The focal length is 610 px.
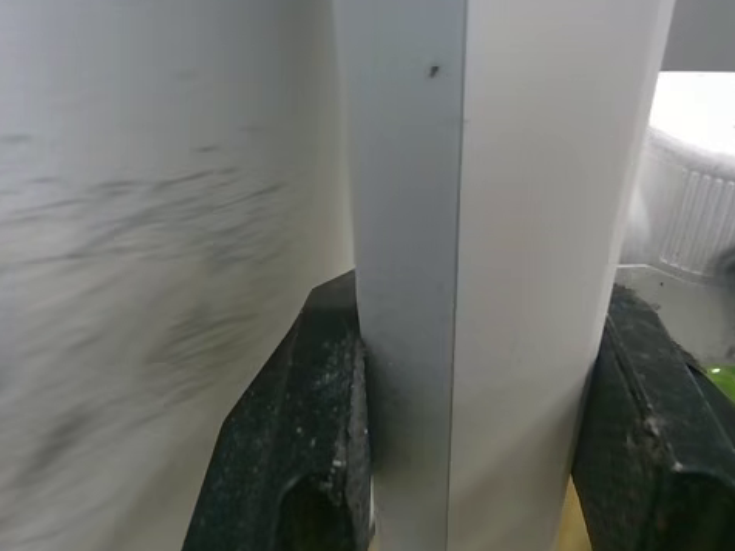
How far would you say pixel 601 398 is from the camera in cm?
6.8

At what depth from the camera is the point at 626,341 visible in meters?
0.067

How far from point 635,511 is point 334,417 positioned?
3.2 centimetres

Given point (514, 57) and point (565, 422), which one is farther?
point (565, 422)

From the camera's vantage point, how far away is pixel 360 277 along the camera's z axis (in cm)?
6.6

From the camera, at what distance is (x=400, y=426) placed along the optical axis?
75 mm

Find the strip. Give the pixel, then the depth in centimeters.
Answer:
(505,101), 5.3 centimeters

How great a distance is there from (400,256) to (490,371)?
17 mm

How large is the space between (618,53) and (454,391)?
0.127 ft

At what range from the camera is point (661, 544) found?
6.0cm

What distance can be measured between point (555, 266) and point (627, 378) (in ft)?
0.047

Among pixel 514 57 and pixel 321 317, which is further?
pixel 321 317

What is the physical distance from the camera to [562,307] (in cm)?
6.3

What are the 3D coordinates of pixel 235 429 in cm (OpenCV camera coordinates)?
(-1.3, 1.6, 6.4)

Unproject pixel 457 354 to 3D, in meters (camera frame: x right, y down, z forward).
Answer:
(0.010, 0.008, 0.065)

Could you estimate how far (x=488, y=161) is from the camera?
5.6cm

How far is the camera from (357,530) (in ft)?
0.211
